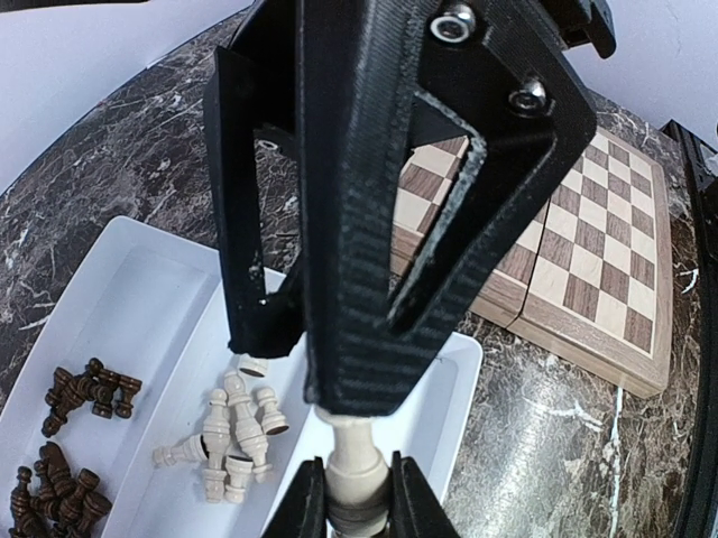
Between the point at column 431, row 257 and the point at column 490, row 446, the more distant from the lens is the point at column 490, row 446.
The point at column 431, row 510 is at a depth of 2.5 inches.
As far as I can tell, the point at column 495, row 405 is 9.1 inches from the camera.
For the point at column 256, row 419 versus the point at column 571, row 297, the deeper object is the point at column 571, row 297.
The point at column 495, row 405 and the point at column 445, row 367 sit about 1.7 inches from each other.
The camera's distance to the point at column 445, row 367 comes out to 9.5 inches.
Taking depth into account, the point at column 431, row 510 and the point at column 256, row 419 are 6.7 inches apart.
The Euclidean distance from the point at column 431, row 257 to the point at column 571, row 297 measures 9.1 inches.
